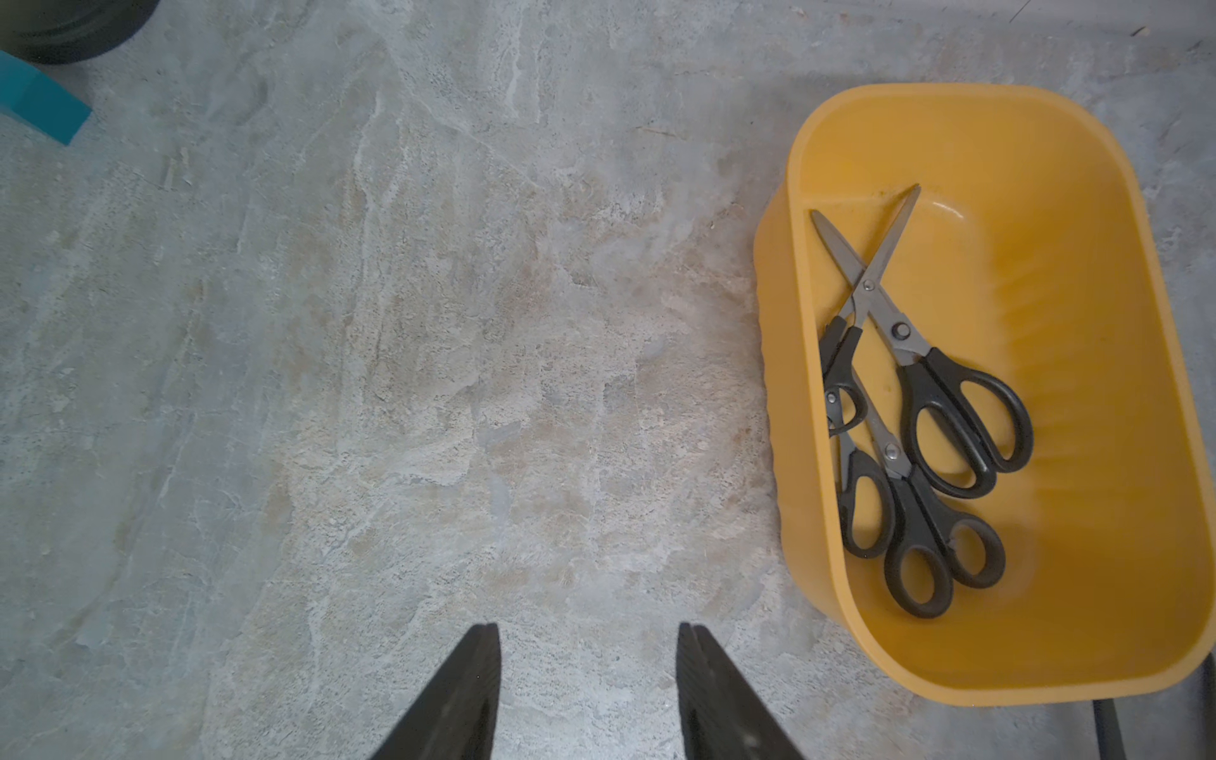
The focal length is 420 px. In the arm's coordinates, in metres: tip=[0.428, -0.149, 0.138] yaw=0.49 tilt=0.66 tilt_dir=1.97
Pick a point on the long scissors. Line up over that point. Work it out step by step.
Long scissors: at (935, 375)
Spot straight below the gripper: (577, 549)
Gap right in the image ≈ 0.195 m
Gap up in the image ≈ 0.084 m
Image right, in the arm's axes = (cos(yaw), sin(yaw)) = (cos(0.49), sin(0.49)) = (0.882, 0.471)
Image up, in the arm's axes = (-sin(yaw), cos(yaw)) = (-0.471, 0.882)
Move = gap right × image right + gap up × image up = 0.195 × (0.882, 0.471) + 0.084 × (-0.471, 0.882) = (0.132, 0.166) m
New position = tip + move = (0.428, -0.149) + (0.132, 0.166) = (0.560, 0.017) m
Length of the move = √(0.132² + 0.166²) = 0.212 m
Lined up before the move (within 0.02 m)? 0.212 ≥ 0.02, so no
